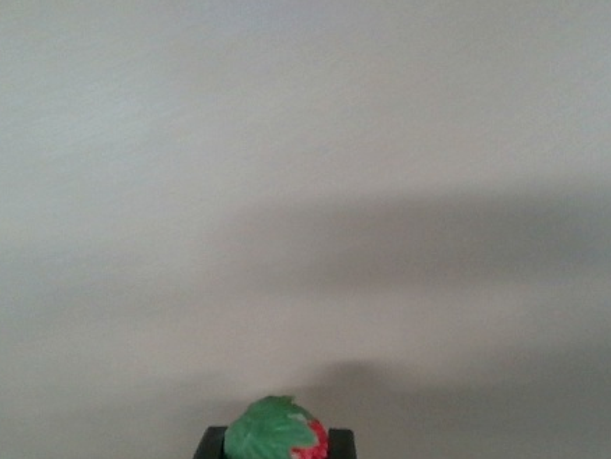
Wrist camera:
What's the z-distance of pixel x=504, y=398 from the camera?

Approx. 0.189 m.

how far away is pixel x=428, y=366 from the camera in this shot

Approx. 0.190 m.

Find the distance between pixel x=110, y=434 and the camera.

Approx. 0.201 m.

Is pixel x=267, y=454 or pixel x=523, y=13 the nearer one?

Pixel x=267, y=454.

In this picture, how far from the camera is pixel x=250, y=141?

Approx. 0.186 m.

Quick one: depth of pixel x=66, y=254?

Approx. 0.195 m.

